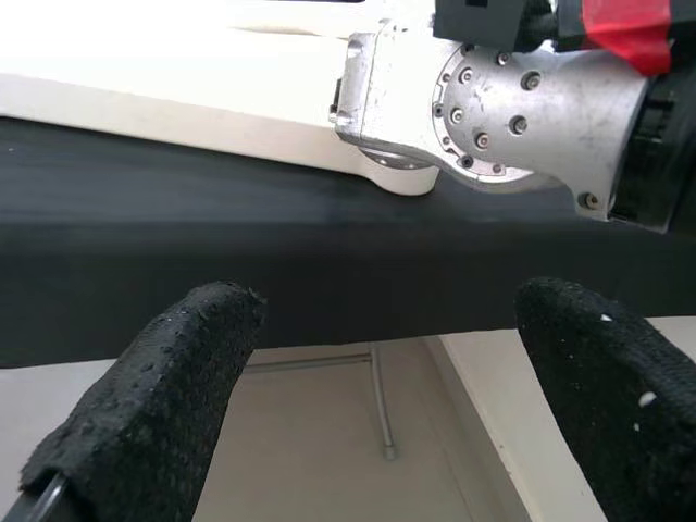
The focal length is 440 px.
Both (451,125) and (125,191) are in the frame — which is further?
(125,191)

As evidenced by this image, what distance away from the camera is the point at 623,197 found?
12.6 centimetres

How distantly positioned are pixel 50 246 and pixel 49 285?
0.025 meters

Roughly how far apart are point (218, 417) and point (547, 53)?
131 millimetres

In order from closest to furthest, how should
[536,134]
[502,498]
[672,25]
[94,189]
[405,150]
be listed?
1. [672,25]
2. [536,134]
3. [405,150]
4. [94,189]
5. [502,498]

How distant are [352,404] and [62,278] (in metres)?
0.714

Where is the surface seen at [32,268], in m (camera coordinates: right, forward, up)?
(-0.166, 0.228, -0.004)

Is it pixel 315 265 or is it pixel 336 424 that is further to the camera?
pixel 336 424

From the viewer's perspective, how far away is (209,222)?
9.59 inches

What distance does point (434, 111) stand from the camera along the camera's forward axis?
0.544 feet

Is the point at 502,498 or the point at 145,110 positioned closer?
the point at 145,110

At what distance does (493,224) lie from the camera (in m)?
0.290

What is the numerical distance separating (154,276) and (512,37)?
211 millimetres

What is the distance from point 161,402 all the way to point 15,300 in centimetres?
23.5

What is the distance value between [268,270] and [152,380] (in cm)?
20.1

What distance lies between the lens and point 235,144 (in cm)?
28.2

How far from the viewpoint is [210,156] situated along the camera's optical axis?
288 mm

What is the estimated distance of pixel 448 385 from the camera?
944mm

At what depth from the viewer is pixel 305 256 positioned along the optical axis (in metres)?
0.262

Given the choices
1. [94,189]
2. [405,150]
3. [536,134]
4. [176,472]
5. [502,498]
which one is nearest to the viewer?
[176,472]

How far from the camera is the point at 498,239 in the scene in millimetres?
296

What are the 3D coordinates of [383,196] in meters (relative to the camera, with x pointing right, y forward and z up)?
(0.021, 0.285, 0.041)

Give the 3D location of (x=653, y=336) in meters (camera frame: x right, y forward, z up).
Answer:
(0.048, 0.069, -0.012)
